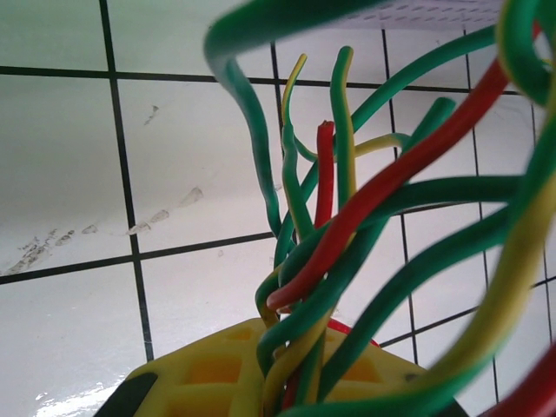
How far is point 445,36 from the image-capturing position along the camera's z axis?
30.0cm

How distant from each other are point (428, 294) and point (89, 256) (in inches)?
10.06

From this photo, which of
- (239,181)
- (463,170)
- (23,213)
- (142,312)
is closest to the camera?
(23,213)

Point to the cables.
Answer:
(323, 174)

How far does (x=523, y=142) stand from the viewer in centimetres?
35.0

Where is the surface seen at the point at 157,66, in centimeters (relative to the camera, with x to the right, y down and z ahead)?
(-6.8, -8.2, 19.5)

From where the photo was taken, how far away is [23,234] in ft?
0.548

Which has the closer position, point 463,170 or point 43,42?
point 43,42

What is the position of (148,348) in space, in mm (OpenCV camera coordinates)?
(-71, 78, 192)

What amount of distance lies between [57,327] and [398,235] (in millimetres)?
235

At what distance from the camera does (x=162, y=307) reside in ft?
0.640

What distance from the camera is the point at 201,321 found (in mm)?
205

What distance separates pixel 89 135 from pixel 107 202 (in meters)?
0.037

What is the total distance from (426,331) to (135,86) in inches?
11.14

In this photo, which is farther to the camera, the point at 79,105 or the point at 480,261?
the point at 480,261

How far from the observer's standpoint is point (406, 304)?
0.277m

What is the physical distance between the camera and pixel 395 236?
0.893 ft

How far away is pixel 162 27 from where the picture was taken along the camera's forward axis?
0.196 meters
